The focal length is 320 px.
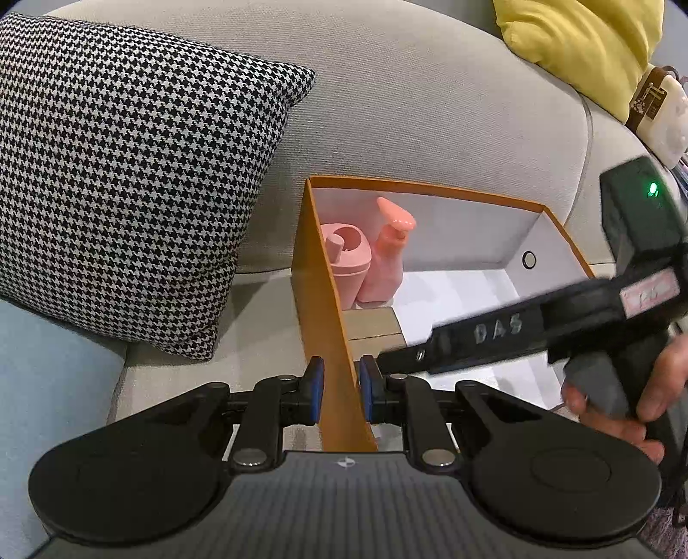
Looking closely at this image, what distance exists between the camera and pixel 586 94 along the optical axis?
34.2 cm

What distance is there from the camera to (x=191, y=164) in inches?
7.05

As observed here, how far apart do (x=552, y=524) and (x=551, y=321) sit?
9.8cm

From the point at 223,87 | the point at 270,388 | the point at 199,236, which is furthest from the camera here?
the point at 199,236

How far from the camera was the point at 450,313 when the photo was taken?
1.107 ft

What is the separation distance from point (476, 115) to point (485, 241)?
15.2 centimetres

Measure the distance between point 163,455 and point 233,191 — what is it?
0.613 ft

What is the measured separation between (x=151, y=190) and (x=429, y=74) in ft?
0.913

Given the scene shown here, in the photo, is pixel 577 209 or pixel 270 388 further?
pixel 577 209

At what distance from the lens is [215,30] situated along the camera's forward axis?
0.620 ft

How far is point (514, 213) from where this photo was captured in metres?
0.333

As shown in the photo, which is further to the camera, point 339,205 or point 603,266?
point 603,266

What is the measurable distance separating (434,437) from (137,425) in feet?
0.240

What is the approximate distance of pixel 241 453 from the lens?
0.202 feet

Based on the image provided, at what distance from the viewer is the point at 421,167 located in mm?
325

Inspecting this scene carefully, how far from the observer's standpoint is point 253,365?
9.79 inches

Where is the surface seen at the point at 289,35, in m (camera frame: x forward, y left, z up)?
(0.212, 0.049, 0.223)

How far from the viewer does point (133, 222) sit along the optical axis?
0.585ft

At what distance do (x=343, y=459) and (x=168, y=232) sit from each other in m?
0.193

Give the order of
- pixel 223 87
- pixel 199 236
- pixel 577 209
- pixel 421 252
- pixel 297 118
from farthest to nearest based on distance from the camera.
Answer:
pixel 577 209 → pixel 421 252 → pixel 297 118 → pixel 199 236 → pixel 223 87

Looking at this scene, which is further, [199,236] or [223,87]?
[199,236]

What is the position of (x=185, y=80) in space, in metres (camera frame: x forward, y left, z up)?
(0.153, 0.102, 0.135)

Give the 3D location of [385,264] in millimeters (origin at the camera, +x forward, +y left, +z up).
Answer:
(286, -37, 24)
